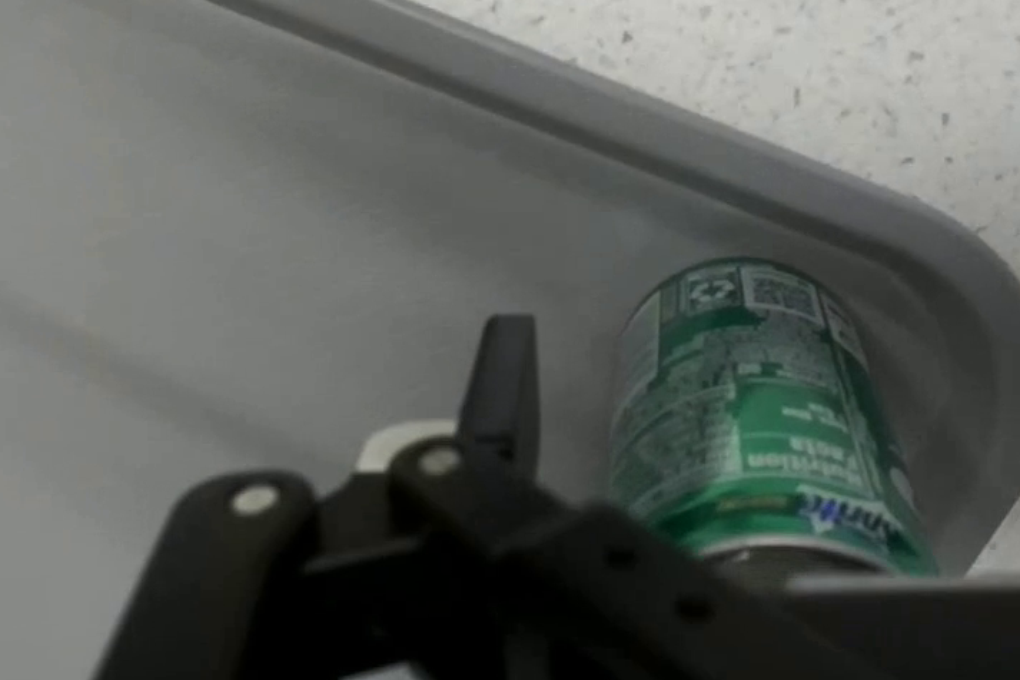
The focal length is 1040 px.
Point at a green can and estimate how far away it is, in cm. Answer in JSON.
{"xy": [756, 434], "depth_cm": 16.7}
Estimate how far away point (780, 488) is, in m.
0.154
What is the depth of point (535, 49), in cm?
22.7
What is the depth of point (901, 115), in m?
0.228
